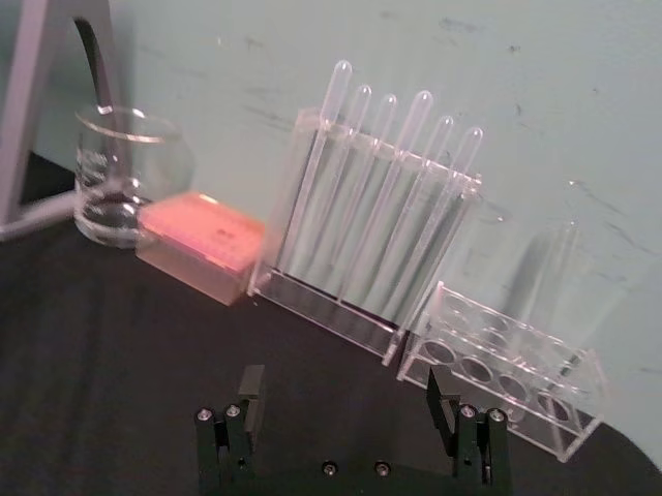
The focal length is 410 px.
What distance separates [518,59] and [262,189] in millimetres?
267

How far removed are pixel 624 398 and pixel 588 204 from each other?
0.669 feet

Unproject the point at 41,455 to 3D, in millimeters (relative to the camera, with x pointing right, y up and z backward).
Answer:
(-160, -116, -226)

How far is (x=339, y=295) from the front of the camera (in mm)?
446

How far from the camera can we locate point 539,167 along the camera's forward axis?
0.346 metres

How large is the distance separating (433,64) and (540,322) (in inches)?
10.30

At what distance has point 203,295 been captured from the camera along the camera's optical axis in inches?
15.18

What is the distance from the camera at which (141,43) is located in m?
0.426

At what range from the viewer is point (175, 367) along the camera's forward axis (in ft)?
0.998

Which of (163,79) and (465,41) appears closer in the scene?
(465,41)

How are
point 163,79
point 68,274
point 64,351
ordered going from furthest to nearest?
point 163,79, point 68,274, point 64,351

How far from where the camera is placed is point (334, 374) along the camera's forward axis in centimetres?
35.2

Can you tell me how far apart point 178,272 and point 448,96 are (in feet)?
0.964

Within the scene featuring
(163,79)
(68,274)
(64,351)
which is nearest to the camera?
(64,351)

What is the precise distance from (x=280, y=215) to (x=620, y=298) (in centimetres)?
33.3

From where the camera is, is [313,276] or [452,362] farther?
[313,276]

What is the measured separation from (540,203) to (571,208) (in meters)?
0.025

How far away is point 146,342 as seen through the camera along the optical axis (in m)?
0.316

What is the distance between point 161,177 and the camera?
0.397m

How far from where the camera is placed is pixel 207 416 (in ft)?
0.444

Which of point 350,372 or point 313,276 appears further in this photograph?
point 313,276

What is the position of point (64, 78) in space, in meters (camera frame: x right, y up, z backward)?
(-0.308, 0.199, -0.472)

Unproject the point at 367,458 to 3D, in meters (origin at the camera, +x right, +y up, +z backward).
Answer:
(0.028, -0.151, -0.291)
